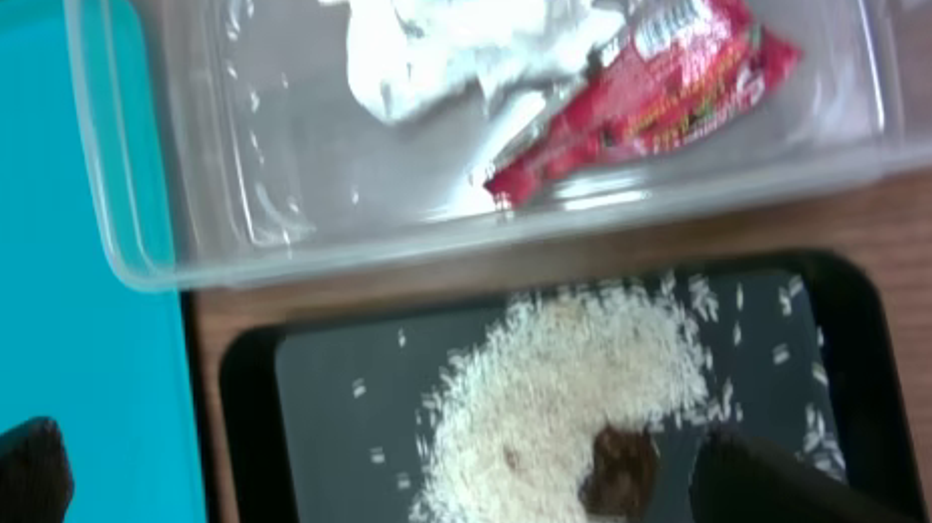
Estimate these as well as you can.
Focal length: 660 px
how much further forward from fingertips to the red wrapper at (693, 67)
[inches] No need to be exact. 8 inches
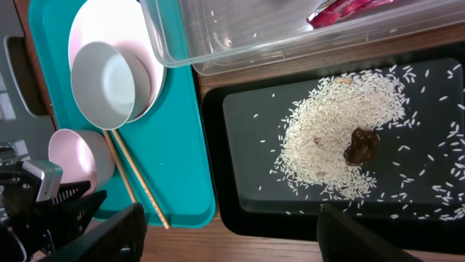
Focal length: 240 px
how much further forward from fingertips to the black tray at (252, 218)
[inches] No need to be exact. 7 inches
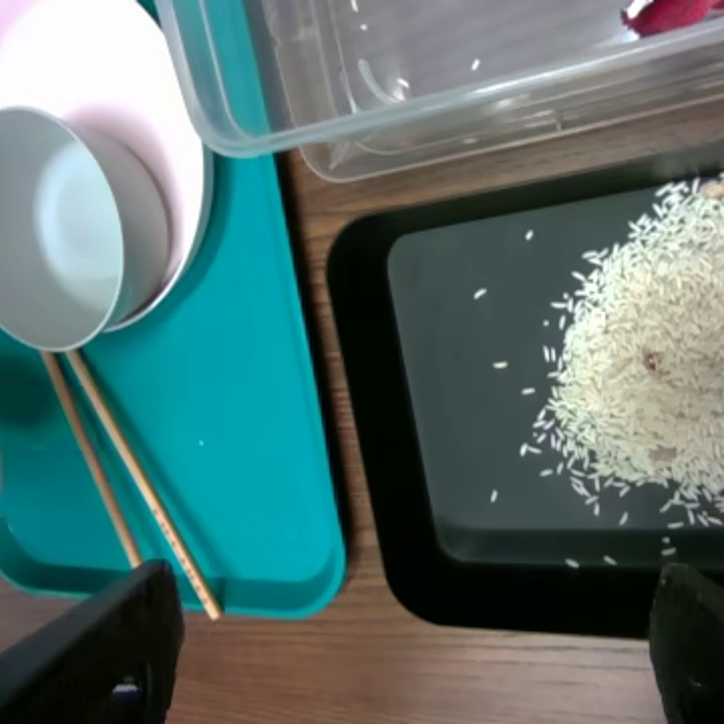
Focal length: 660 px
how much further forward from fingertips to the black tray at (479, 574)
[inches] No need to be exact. 7 inches
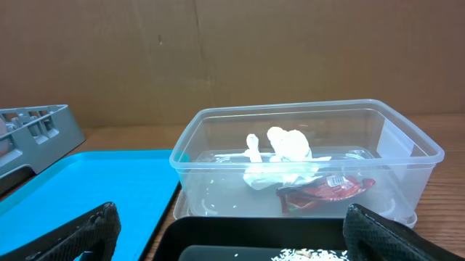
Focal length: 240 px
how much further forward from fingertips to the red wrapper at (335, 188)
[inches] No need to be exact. 6 inches
